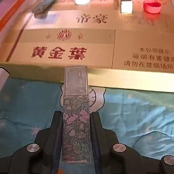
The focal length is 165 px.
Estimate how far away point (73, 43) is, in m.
0.218
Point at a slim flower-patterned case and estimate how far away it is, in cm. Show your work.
Location: (76, 123)
Edges: (62, 115), (89, 115)
Size in the image = 89 − 62 = 27 px
True size ≈ 2.0 cm
Depth = focal length × true size ÷ size in the image = 165 × 2.0 ÷ 27 = 12.2 cm
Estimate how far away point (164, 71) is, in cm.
16.9
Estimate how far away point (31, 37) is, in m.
0.241
